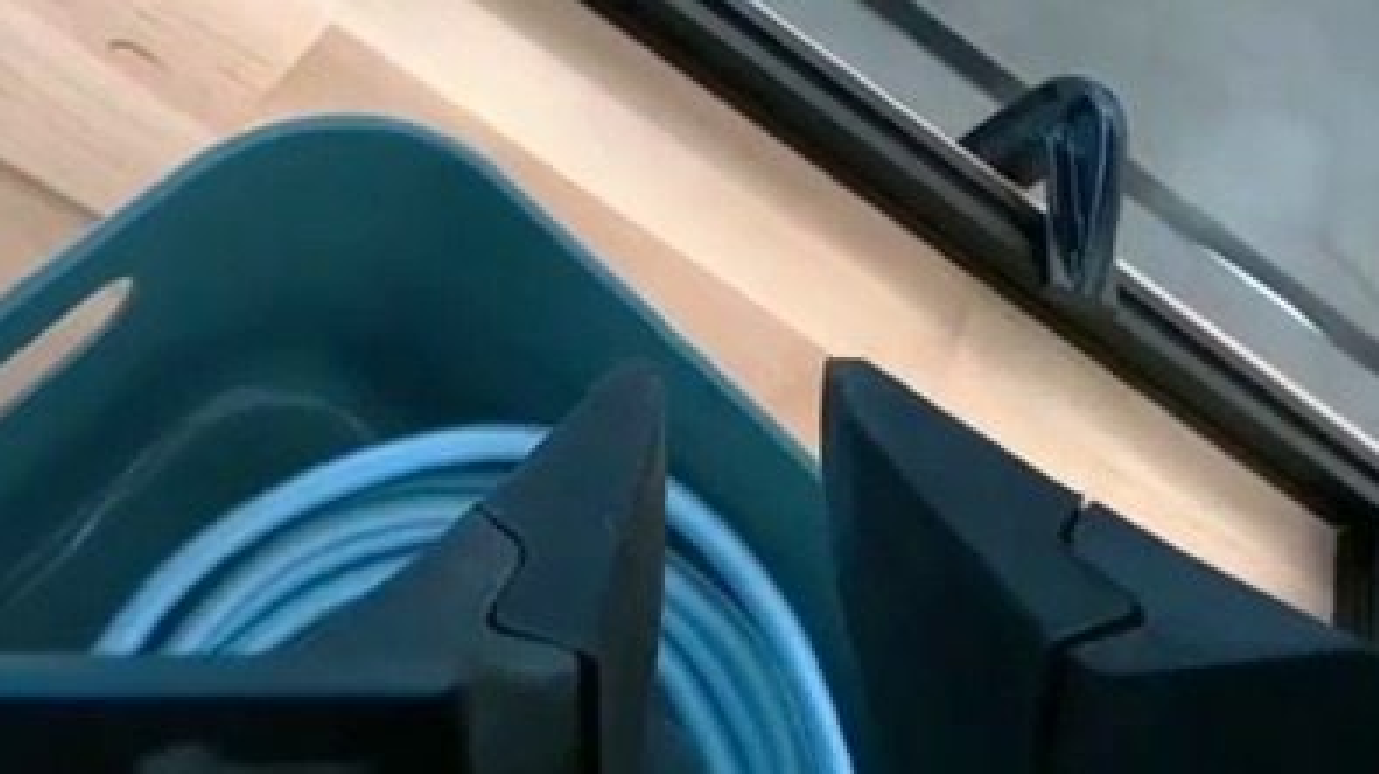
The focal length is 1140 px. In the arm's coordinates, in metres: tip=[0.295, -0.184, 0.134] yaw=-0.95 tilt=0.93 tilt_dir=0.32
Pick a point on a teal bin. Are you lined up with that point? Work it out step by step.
Teal bin: at (365, 302)
Going straight down, the gripper lands at: (435, 659)
Offset right in the image ≈ -0.029 m
Offset up in the image ≈ 0.056 m
Image right, in the arm's axes = (cos(yaw), sin(yaw)) = (cos(-0.95), sin(-0.95)) = (0.582, -0.813)
Image up, in the arm's axes = (-sin(yaw), cos(yaw)) = (0.813, 0.582)
Move = offset right × image right + offset up × image up = -0.029 × (0.582, -0.813) + 0.056 × (0.813, 0.582) = (0.029, 0.056) m
Goal = tip + move = (0.295, -0.184) + (0.029, 0.056) = (0.324, -0.128) m
Distance to move = √(0.029² + 0.056²) = 0.063 m
Lined up (within 0.02 m)? 0.063 ≥ 0.02, so no
